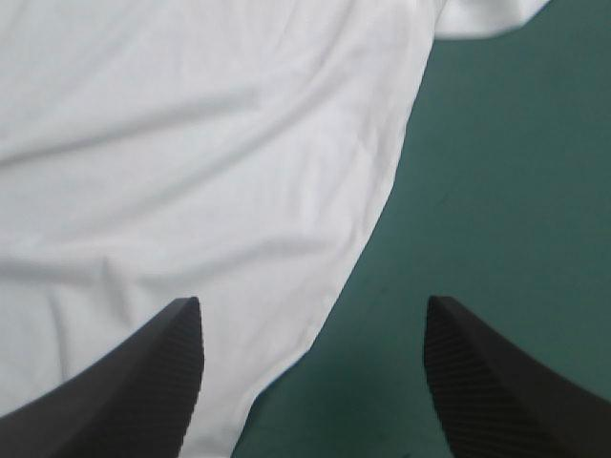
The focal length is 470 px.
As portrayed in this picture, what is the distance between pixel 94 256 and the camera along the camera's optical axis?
36.2cm

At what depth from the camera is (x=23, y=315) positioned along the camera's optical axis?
0.345 metres

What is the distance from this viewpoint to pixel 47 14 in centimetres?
39.6

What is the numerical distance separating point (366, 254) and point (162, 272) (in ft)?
0.503

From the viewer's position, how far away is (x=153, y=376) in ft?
0.294

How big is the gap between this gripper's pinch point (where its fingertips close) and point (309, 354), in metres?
0.223

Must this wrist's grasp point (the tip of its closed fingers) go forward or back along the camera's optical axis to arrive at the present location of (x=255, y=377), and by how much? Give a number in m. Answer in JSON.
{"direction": "forward", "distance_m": 0.206}

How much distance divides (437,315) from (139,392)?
0.215ft

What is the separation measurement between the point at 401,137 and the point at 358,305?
0.442 ft

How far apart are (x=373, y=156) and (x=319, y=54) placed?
101 millimetres

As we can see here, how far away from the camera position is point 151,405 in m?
0.088

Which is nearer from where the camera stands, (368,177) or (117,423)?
(117,423)

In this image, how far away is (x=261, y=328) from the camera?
338 mm

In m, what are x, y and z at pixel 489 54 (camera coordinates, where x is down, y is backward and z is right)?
(-0.124, -0.387, 0.150)

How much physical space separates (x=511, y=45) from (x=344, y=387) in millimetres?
300

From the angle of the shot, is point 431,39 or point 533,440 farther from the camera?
point 431,39

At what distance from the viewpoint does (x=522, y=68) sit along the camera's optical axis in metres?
0.383

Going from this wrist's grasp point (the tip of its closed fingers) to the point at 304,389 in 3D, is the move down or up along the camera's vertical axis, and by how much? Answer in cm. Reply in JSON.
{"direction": "down", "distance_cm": 9.4}

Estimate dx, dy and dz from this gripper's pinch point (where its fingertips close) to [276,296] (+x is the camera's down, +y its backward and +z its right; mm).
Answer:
(33, -220, -22)

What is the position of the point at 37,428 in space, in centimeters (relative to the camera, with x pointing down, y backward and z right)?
(3.1, -6.6, -3.7)

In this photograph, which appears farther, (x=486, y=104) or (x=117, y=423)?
(x=486, y=104)

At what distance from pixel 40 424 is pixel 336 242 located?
28.6 centimetres

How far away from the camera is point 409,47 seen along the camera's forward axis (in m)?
0.391

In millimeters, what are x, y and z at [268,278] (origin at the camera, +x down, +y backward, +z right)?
(53, -346, -26)

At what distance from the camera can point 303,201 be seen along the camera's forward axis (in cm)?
35.8
